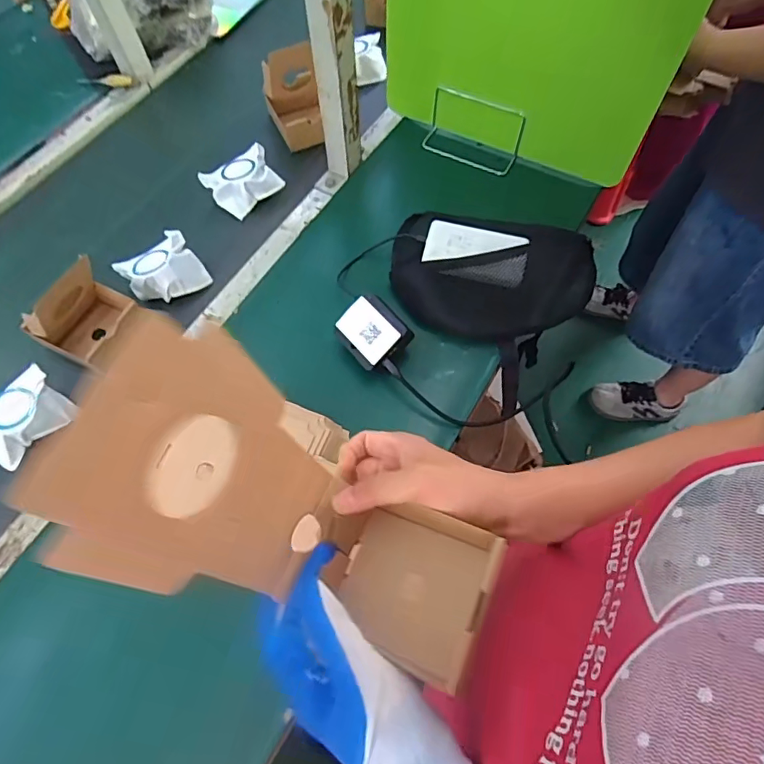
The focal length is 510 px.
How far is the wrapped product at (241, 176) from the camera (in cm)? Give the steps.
Edges: (202, 185), (263, 147)
Actual size ≈ 11.2 cm
Apparent size = √((263 − 202)² + (185 − 147)²) = 72 px
Distance = focal length × actual size ÷ apparent size = 510 × 11.2 ÷ 72 = 79.3 cm
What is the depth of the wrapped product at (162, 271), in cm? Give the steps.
Edges: (132, 294), (195, 255)
Actual size ≈ 10.3 cm
Apparent size = √((195 − 132)² + (294 − 255)²) = 74 px
Distance = focal length × actual size ÷ apparent size = 510 × 10.3 ÷ 74 = 71.0 cm
